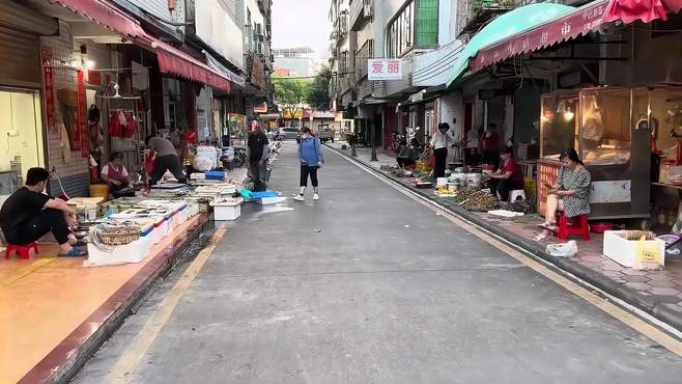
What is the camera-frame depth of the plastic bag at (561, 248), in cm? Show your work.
Opposite edges: (546, 252), (577, 246)
Actual size across the view ≈ 39.3 cm
Apparent size = √((577 − 546)² + (252 − 246)²) = 32 px
Focal length ≈ 600 px
Distance = focal length × actual size / apparent size = 600 × 39.3 / 32 = 736.9 cm
